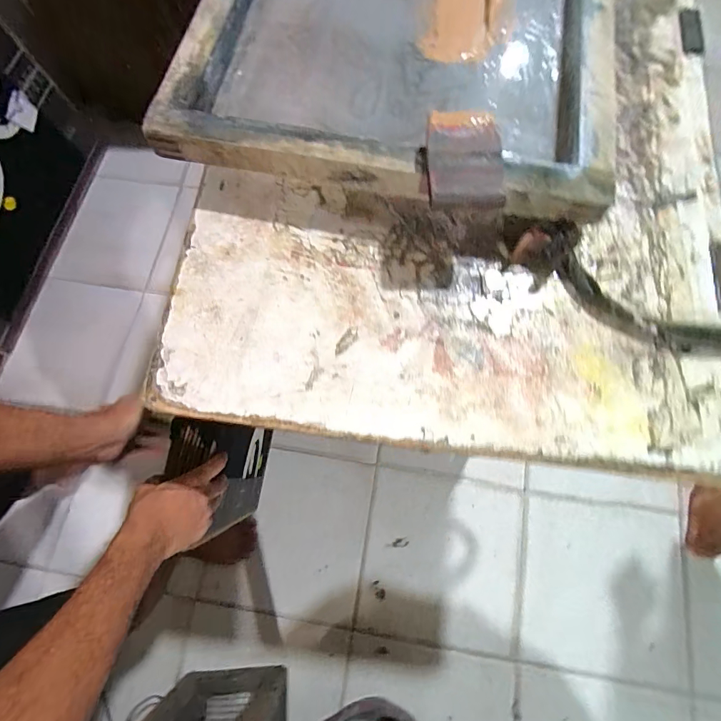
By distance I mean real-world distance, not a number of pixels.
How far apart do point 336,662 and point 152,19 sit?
1.837 meters

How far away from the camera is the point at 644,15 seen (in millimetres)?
539

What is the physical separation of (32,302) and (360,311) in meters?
1.311

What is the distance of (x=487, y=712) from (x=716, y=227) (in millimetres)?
1112

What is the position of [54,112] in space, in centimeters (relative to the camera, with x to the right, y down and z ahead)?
(-91.6, -74.3, 120.4)

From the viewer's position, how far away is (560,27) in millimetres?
509

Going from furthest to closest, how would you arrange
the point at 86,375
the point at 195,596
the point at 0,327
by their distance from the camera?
the point at 86,375, the point at 0,327, the point at 195,596

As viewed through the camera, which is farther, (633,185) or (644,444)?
(633,185)

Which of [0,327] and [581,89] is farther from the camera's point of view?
[0,327]

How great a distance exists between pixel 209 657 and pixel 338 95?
47.47 inches

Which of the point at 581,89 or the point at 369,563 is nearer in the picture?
the point at 581,89

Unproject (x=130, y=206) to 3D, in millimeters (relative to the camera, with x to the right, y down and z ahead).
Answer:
(-798, -535, 1397)

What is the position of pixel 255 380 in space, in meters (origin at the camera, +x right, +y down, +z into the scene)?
(-0.105, 0.020, 0.402)

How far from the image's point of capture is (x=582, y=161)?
1.293ft

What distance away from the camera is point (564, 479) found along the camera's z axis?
107.3cm

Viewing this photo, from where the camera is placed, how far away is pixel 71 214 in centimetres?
131.2

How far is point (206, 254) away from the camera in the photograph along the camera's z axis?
0.444m

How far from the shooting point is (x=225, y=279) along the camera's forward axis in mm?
435

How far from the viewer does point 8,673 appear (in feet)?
0.946

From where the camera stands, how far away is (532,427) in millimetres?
389

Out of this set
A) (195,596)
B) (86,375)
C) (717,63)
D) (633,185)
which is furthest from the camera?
(717,63)

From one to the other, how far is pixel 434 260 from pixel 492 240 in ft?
0.229

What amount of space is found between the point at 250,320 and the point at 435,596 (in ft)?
2.999
